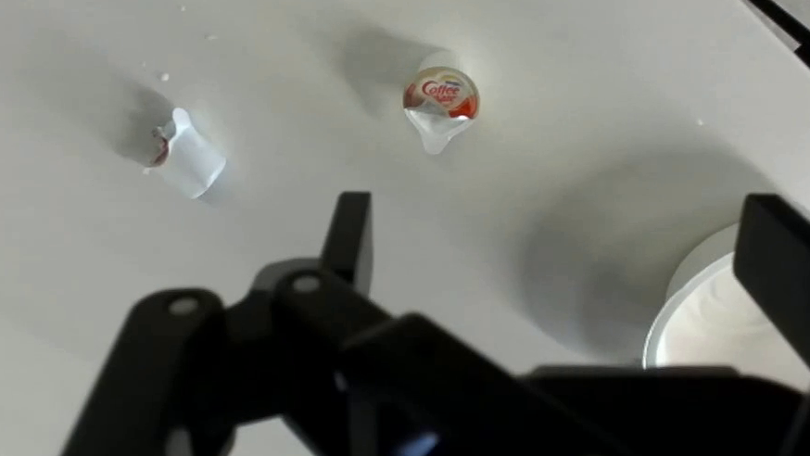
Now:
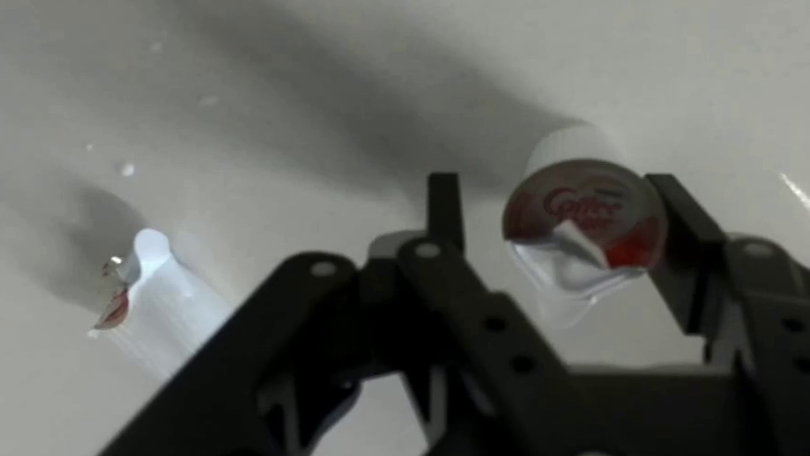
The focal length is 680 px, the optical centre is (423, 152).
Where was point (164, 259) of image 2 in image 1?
[189, 126]
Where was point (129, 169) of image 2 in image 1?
[166, 76]
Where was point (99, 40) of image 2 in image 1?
[151, 4]
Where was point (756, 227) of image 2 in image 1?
[507, 102]
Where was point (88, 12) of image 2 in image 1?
out of view
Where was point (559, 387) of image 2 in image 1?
on the gripper
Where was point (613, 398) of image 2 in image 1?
on the gripper
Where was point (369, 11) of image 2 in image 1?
out of view
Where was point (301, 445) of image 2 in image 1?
on the gripper
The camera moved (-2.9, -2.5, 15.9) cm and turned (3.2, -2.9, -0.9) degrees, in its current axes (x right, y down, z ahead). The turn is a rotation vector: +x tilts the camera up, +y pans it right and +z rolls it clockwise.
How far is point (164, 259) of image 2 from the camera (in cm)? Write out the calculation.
In image 1: (189, 126)
Lens distortion: small
With the camera's turn undone = (189, 126) rotated by (-3.2, 2.9, 0.9) degrees = (227, 161)
Shift in y = 161 - 259 = -98 px
Pixels from centre = 161 - 152 = 9 px
Depth = (focal length * move down - pixels from centre * move ahead) / shift = (680 * (-2.5) - 9 * 15.9) / (-98) = (-1700 - 143.1) / (-98) = -1843.1 / (-98) = 18.8 cm
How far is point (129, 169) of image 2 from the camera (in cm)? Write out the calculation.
In image 1: (166, 76)
Lens distortion: small
With the camera's turn undone = (166, 76) rotated by (-3.2, 2.9, 0.9) degrees = (207, 112)
Shift in x = 207 - 129 = 78 px
Pixels from centre = 207 - 423 = -216 px
Depth = (focal length * move right - pixels from centre * move ahead) / shift = (680 * (-2.9) - (-216) * 15.9) / 78 = (-1972 - (-3434.4)) / 78 = 1462.4 / 78 = 18.7 cm
